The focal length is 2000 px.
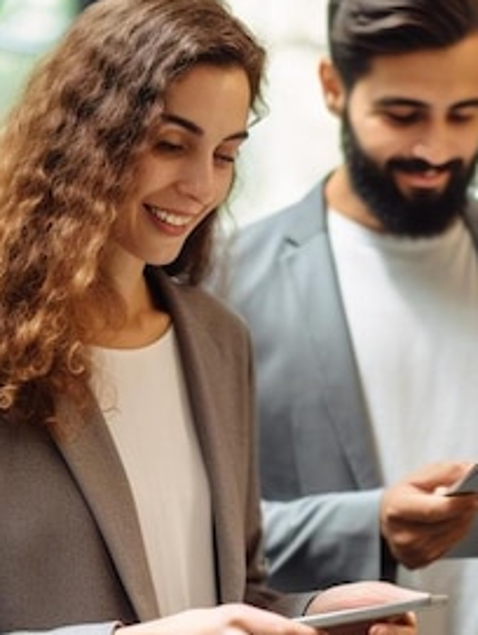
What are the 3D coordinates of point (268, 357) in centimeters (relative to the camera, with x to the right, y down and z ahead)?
(3, 4, 223)

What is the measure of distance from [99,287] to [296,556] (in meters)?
0.49

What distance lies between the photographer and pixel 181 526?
5.74ft

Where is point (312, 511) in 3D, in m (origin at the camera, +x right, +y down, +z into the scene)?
(0.08, 0.21, 2.11)

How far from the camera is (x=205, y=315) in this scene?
1885 mm

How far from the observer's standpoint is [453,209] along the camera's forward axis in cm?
225

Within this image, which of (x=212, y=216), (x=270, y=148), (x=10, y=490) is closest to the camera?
(x=10, y=490)

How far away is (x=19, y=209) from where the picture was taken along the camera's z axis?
1718 millimetres

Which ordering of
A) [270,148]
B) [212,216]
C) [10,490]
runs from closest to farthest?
1. [10,490]
2. [212,216]
3. [270,148]

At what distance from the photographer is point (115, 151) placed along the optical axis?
5.58 ft

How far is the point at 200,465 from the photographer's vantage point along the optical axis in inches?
70.6

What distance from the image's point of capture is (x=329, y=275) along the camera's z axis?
2255 millimetres

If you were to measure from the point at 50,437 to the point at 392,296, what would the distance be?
2.35 feet

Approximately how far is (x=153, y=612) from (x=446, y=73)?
0.79 meters

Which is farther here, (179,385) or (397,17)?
(397,17)

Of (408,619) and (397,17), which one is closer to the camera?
(408,619)

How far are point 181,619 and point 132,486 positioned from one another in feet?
0.61

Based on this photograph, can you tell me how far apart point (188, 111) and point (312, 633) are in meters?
0.47

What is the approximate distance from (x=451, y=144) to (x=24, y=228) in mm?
651

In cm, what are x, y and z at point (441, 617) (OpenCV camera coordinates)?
(22, 32, 216)

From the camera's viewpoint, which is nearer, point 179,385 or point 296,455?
point 179,385

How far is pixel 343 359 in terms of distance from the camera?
220 centimetres

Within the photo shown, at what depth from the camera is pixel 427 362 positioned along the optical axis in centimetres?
225
